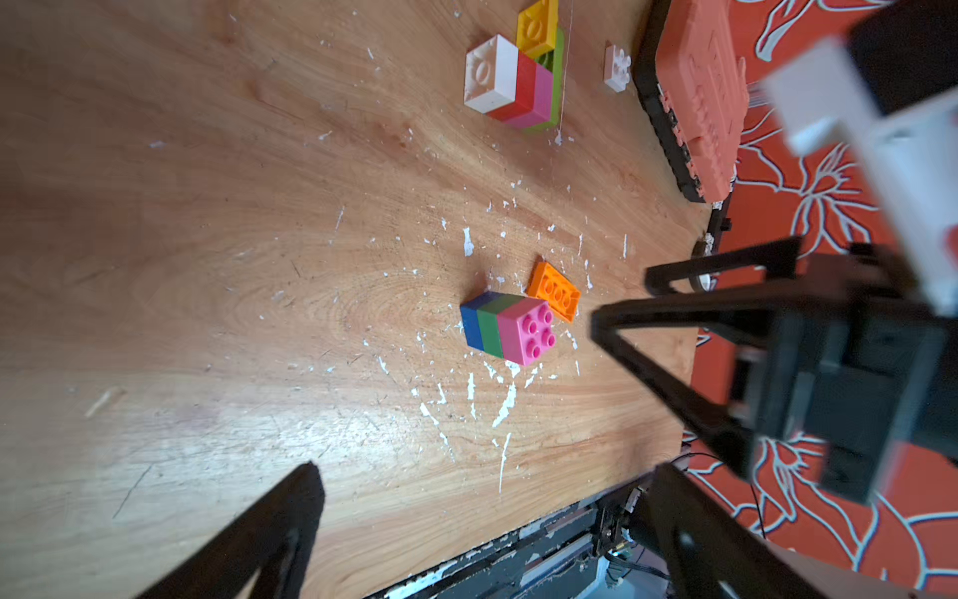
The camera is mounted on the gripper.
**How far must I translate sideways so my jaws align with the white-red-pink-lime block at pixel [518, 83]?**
2.3 cm right

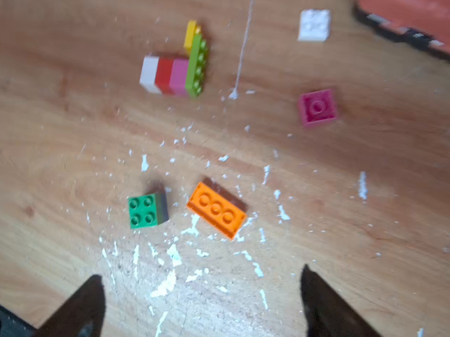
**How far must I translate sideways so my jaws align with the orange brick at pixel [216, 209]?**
1.4 cm right

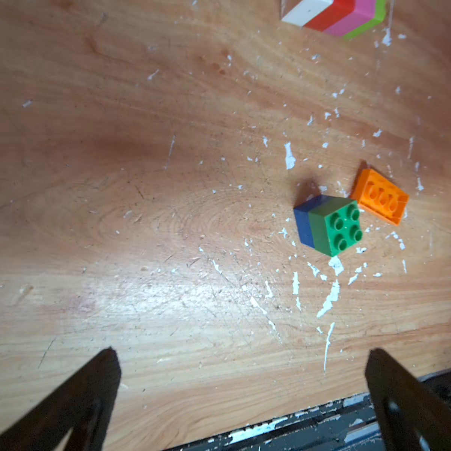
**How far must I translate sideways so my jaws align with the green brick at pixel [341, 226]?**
7.2 cm right

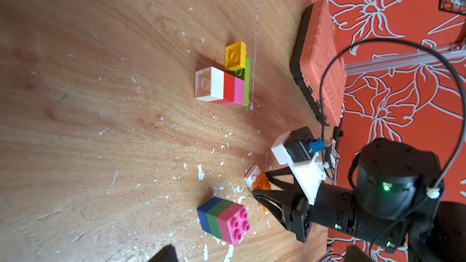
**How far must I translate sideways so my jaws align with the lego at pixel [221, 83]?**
4.7 cm left

